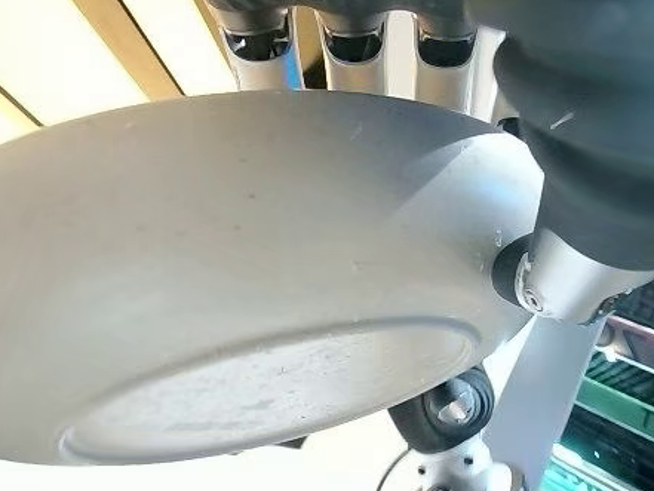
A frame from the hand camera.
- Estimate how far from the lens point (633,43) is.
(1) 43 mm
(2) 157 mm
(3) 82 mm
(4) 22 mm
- (1) 43 mm
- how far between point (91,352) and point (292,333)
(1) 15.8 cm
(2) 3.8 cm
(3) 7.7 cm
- (2) 3.8 cm
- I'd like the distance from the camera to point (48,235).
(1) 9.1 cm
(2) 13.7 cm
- (1) 9.1 cm
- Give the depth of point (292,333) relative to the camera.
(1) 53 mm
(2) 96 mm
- (2) 96 mm
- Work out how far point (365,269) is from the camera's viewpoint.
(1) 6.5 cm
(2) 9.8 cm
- (2) 9.8 cm
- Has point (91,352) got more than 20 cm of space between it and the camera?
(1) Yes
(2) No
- (2) No
